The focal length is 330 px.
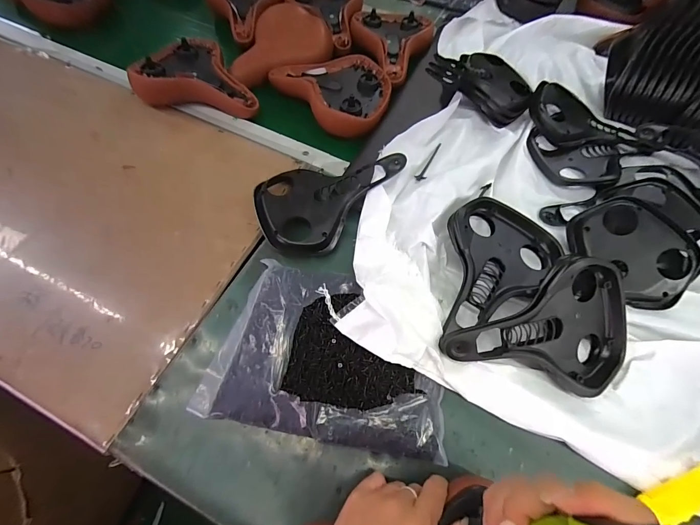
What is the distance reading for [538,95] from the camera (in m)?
0.639

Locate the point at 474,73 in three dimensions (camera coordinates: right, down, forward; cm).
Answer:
(23.0, -35.0, 60.7)

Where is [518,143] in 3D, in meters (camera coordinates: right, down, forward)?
(0.305, -0.216, 0.595)

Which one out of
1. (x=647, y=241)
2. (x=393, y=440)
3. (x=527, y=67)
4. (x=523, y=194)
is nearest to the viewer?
(x=393, y=440)

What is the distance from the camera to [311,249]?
509 millimetres

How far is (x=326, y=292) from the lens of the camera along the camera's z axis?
0.444m

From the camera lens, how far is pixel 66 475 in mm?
583

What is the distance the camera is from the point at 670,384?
43.2 cm

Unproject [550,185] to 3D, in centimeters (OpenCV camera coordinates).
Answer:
(35.5, -13.6, 57.8)

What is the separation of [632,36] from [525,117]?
260 mm

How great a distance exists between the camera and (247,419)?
386 mm

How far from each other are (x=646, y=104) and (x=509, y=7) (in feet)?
1.682

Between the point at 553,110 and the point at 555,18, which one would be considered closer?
the point at 553,110

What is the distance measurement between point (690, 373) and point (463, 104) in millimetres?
559

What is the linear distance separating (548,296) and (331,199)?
13.09 inches

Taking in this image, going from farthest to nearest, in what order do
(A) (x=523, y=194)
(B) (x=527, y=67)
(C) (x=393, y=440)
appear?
(B) (x=527, y=67) → (A) (x=523, y=194) → (C) (x=393, y=440)

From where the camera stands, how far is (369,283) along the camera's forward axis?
1.353 ft

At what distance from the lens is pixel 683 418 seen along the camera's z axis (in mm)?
422

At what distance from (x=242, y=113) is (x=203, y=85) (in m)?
0.084

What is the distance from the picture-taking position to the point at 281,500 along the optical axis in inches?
14.47

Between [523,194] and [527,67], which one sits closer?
[523,194]

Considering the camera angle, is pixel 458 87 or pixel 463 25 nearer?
pixel 458 87

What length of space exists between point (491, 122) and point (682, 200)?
0.328 metres
